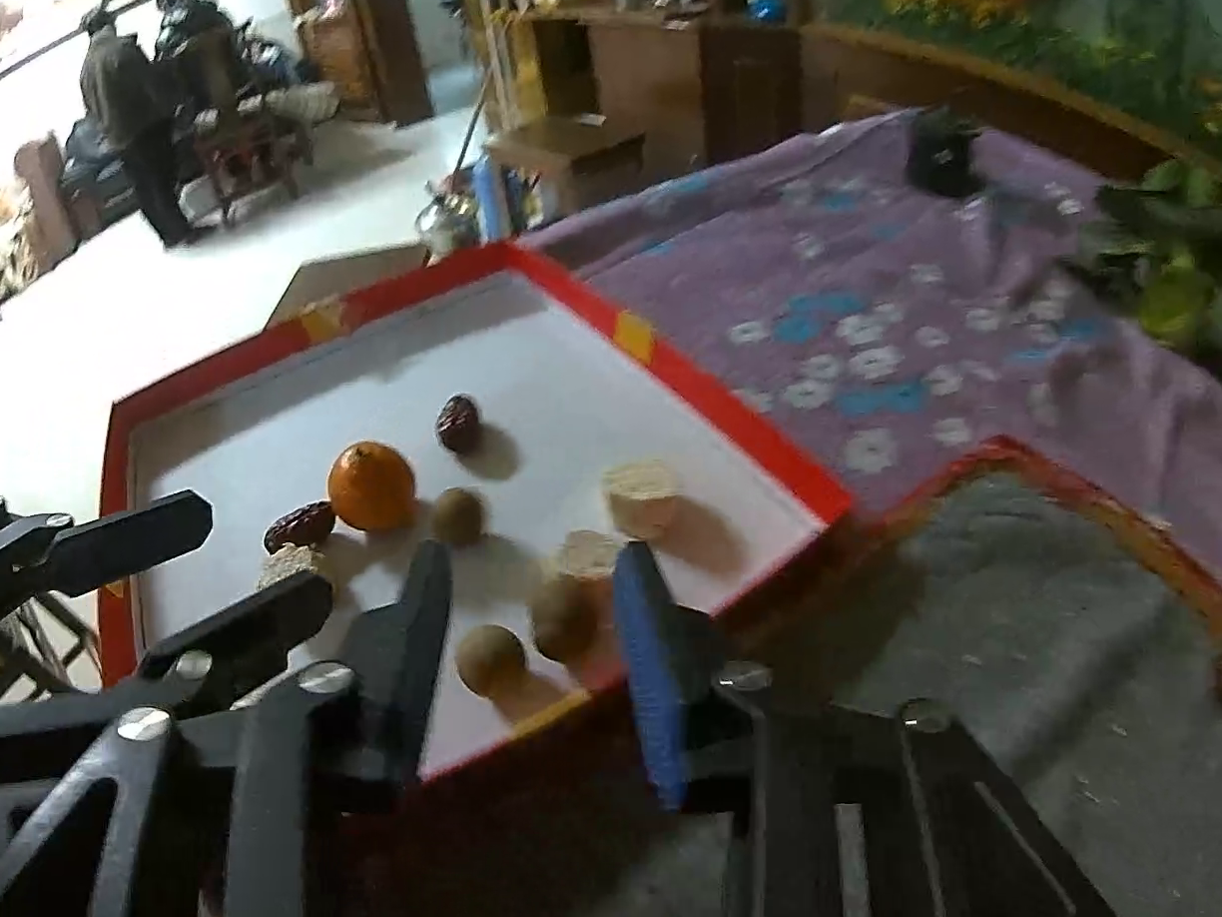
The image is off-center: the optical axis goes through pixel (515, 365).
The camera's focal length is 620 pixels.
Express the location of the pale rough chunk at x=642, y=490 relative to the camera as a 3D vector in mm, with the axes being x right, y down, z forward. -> (42, 31, 216)
